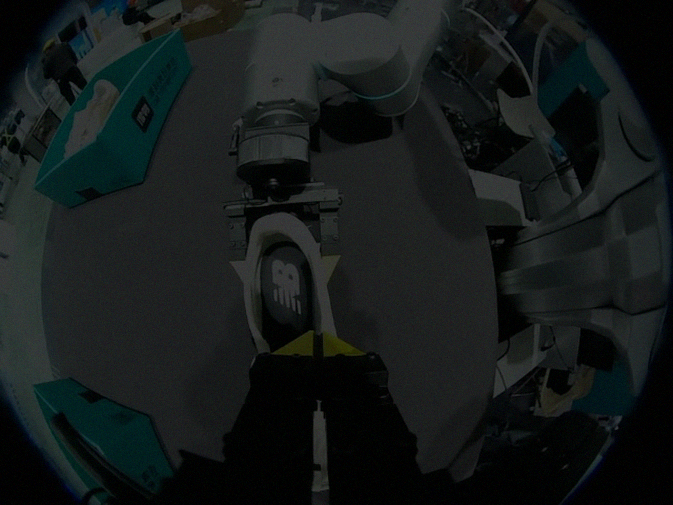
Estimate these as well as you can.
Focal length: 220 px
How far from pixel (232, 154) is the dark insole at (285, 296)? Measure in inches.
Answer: 7.1 inches
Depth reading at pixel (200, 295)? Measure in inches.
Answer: 10.2 inches
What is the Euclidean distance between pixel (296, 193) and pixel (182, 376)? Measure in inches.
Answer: 11.5 inches
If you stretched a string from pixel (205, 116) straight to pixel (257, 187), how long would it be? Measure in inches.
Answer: 10.2 inches
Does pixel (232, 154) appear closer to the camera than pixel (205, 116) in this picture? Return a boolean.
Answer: true
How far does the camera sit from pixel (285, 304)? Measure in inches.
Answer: 9.1 inches
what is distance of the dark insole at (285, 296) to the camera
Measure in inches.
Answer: 9.1 inches
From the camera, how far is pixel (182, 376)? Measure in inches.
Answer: 9.0 inches
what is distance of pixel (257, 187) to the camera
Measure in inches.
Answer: 8.9 inches
